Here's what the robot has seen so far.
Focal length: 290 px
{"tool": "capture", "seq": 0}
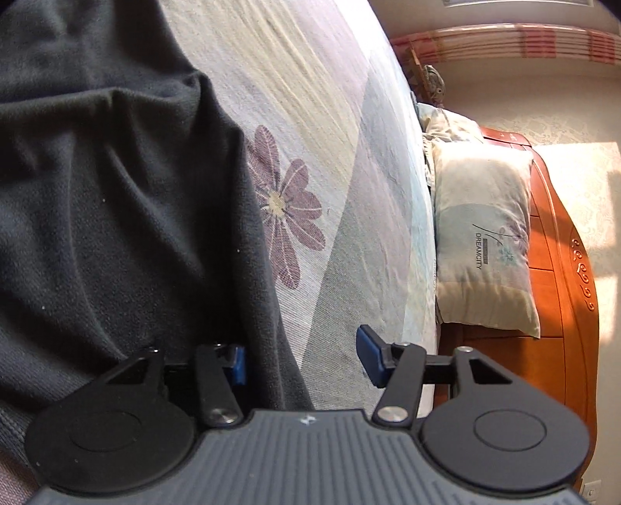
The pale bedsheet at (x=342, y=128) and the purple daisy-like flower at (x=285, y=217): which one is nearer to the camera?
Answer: the purple daisy-like flower
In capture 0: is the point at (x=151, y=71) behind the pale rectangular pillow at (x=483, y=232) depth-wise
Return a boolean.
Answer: false
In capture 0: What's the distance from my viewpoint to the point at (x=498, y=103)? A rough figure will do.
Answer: about 1.48 m
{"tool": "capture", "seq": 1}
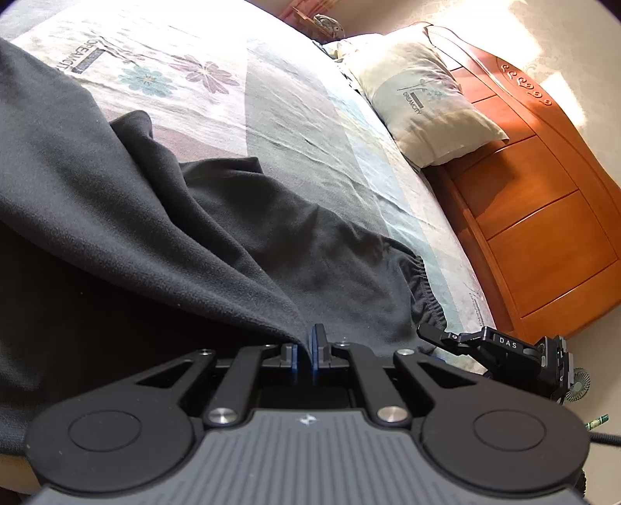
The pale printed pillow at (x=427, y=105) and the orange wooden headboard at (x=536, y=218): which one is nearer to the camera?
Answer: the orange wooden headboard
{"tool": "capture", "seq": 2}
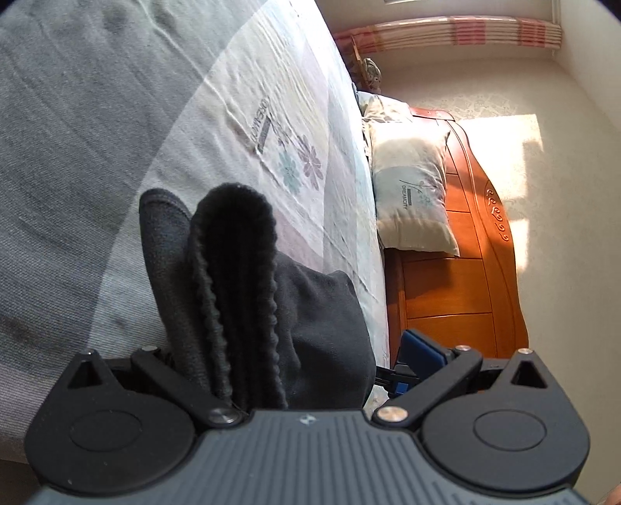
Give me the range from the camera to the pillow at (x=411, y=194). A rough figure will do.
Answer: about 1.12 m
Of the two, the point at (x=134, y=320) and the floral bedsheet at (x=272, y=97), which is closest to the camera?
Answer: the point at (x=134, y=320)
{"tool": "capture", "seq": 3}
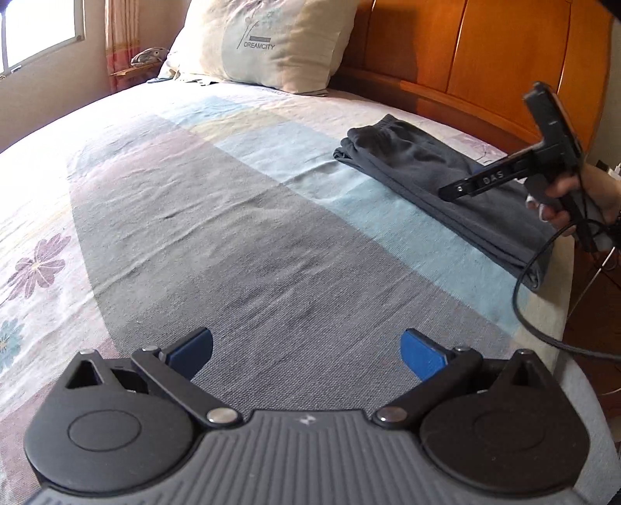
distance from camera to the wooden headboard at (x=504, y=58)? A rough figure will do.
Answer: about 0.40 m
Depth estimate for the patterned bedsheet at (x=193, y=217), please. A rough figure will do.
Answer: about 0.30 m
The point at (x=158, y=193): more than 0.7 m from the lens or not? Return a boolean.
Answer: false
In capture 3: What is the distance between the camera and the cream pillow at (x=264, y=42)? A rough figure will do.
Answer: about 0.60 m
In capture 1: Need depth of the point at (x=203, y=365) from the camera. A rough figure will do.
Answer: about 0.08 m
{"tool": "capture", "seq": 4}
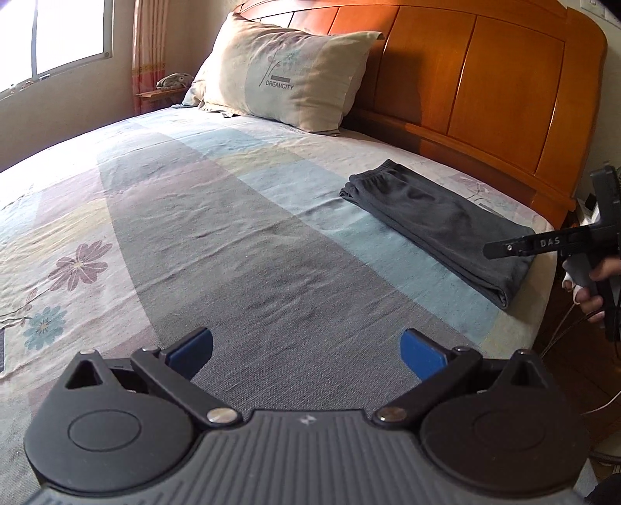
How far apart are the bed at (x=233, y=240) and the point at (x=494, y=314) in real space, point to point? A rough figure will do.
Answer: about 0.35 m
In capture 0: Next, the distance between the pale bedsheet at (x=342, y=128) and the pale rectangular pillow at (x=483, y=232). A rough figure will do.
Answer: about 0.65 m
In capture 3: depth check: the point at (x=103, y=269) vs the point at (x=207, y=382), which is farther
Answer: the point at (x=103, y=269)
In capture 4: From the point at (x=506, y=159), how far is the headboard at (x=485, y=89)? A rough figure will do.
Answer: about 0.19 m
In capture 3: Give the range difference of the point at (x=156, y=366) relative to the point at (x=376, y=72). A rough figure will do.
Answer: about -0.58 m
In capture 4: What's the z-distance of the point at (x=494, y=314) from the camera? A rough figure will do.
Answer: about 0.29 m
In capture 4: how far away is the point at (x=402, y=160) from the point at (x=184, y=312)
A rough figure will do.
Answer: about 0.61 m
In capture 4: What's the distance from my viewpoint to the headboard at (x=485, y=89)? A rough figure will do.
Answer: about 0.53 m
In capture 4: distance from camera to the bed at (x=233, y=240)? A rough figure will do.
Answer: about 0.37 m
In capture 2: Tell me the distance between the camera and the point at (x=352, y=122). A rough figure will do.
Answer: about 1.08 m
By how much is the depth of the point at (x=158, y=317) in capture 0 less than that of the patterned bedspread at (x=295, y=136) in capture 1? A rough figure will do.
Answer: 0.28 m
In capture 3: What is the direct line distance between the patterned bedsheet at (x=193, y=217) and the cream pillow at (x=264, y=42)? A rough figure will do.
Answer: about 0.62 m
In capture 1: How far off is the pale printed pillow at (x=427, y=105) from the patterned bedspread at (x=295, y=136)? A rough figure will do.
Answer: about 0.64 m
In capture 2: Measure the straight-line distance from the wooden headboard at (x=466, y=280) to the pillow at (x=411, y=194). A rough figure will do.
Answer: about 0.45 m
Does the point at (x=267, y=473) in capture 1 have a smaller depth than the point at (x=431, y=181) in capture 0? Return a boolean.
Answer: true
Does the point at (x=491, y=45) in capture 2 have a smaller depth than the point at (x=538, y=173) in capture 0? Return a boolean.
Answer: false
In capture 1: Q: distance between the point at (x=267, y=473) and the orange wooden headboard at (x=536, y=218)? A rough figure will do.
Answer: about 0.96 m
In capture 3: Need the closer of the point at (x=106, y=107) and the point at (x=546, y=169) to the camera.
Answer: the point at (x=546, y=169)
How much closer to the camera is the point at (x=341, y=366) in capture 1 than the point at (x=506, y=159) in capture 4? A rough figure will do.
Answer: 0.46 m
